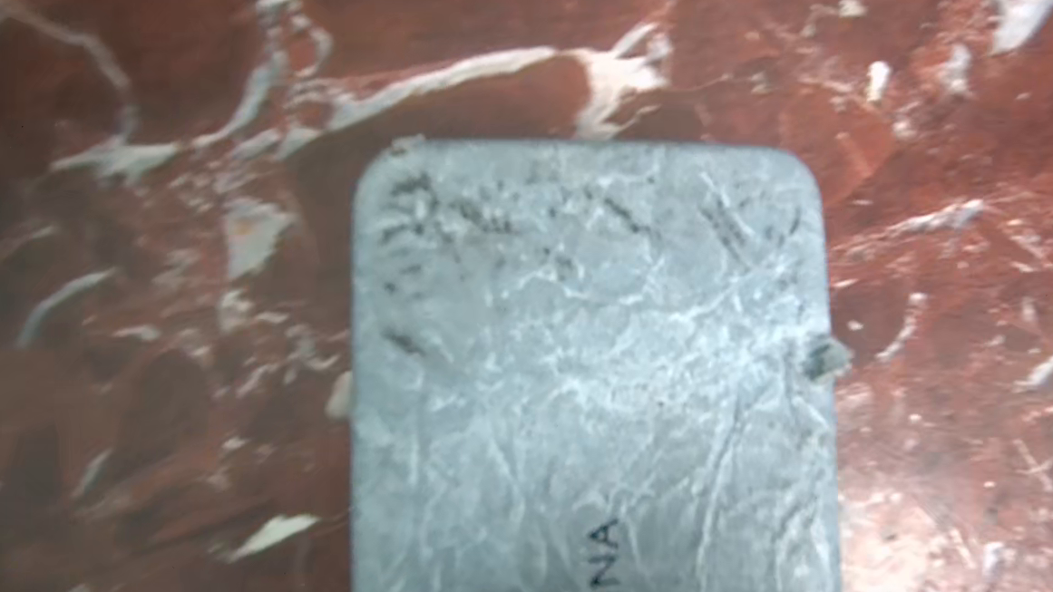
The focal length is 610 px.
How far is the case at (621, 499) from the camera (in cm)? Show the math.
Physical span ~ 6.0 cm
Edges: (352, 501), (837, 498)
Span in the image = sqrt((837 - 352)**2 + (501 - 498)**2) = 485 px
Distance from the camera = focal length * physical span / span in the image = 610 * 6.0 / 485 = 7.5 cm
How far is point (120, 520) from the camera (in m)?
0.10
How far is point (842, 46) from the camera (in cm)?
12.8
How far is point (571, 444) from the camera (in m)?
0.08
